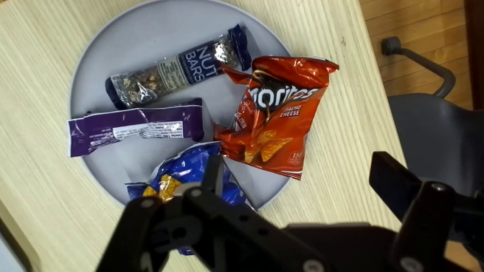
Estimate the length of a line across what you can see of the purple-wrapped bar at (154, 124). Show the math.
Real size ≈ 14.4 cm
Edges: (69, 135), (202, 119)
Size in pixels = √((202 − 69)² + (135 − 119)²) = 134 px
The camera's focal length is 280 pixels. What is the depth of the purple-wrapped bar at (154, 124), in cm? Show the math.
Distance from the camera = focal length × real size / size in pixels = 280 × 14.4 / 134 = 30.1 cm
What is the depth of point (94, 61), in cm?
29.2
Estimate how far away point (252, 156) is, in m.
0.277
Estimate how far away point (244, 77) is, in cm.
24.5
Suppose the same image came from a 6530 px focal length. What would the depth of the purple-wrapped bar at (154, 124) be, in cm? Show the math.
Distance from the camera = focal length × real size / size in pixels = 6530 × 14.4 / 134 = 701.7 cm
